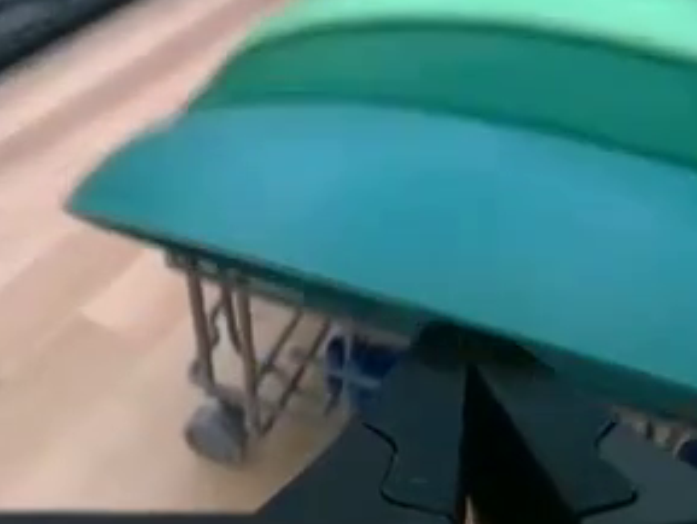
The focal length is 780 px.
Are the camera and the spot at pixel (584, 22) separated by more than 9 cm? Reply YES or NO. YES.
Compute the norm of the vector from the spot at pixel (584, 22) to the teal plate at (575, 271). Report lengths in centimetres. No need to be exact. Around 5 cm.
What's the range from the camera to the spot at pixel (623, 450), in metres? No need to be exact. Around 0.07 m.
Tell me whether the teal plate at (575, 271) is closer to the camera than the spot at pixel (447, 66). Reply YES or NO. YES.
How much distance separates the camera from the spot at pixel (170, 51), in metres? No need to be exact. Around 0.56 m.
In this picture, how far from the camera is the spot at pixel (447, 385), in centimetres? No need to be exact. Around 8 cm.
